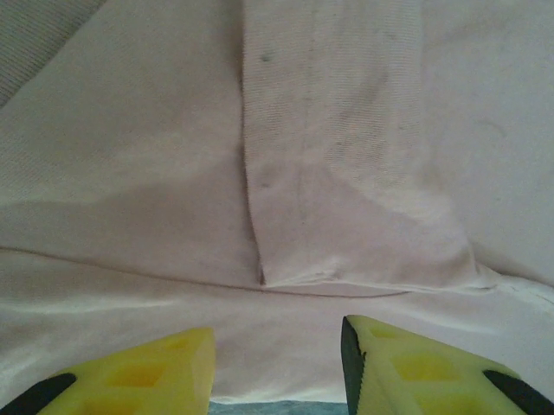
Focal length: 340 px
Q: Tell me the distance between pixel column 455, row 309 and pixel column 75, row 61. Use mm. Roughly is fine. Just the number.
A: 234
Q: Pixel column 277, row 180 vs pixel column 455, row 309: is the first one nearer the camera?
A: yes
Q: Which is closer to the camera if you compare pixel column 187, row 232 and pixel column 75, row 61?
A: pixel column 75, row 61
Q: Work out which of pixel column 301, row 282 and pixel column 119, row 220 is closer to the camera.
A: pixel column 119, row 220
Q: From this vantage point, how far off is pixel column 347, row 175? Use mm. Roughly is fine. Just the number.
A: 142
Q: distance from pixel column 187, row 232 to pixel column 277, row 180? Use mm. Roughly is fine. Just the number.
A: 39
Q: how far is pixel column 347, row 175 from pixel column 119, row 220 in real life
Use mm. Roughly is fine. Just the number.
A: 89
